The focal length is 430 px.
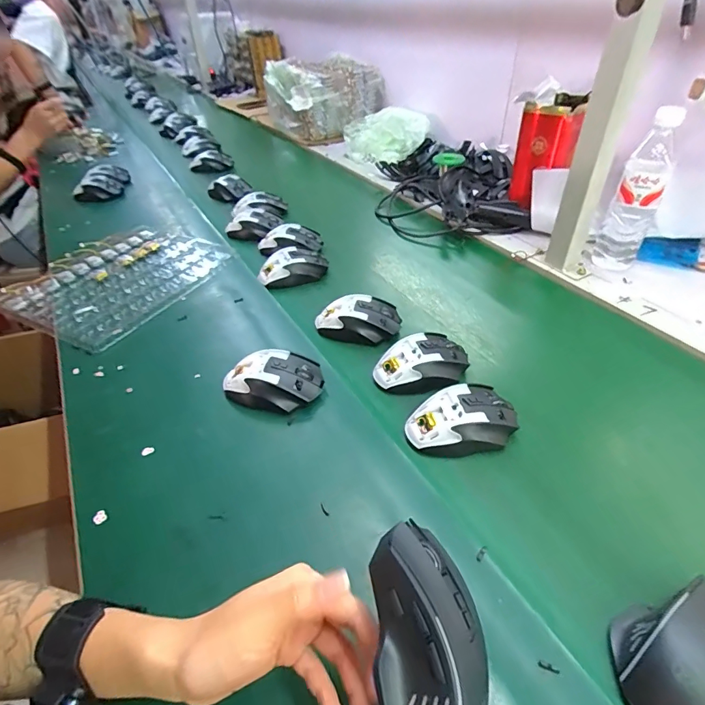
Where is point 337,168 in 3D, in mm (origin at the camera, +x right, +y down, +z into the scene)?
(-44, -531, 1234)

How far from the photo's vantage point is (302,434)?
460 mm

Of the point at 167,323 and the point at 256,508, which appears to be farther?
the point at 167,323

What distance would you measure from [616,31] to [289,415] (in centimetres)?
58.0

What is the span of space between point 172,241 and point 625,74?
746mm

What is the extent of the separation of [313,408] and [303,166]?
1.126 meters

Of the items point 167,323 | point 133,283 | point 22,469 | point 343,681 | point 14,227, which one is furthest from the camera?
point 14,227

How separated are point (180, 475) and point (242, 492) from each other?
0.068 m

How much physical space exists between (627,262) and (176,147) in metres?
1.356

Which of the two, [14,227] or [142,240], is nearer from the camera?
[142,240]

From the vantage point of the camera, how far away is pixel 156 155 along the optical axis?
1454 mm

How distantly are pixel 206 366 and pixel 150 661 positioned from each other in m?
0.356

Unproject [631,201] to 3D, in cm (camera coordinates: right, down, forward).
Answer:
(40.1, -21.7, 61.4)

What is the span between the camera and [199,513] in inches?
15.48

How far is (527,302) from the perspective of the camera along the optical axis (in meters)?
0.777

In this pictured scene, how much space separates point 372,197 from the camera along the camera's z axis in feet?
3.790

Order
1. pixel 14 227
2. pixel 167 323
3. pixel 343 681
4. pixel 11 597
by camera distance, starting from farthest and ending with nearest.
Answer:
pixel 14 227 > pixel 167 323 > pixel 11 597 > pixel 343 681

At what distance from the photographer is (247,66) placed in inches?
70.36

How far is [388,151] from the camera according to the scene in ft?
3.560

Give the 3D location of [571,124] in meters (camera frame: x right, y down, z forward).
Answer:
(0.359, -0.376, 0.703)

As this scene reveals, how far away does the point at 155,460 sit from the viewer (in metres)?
0.439

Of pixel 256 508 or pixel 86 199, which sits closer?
pixel 256 508

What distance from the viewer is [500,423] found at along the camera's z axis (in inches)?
17.16
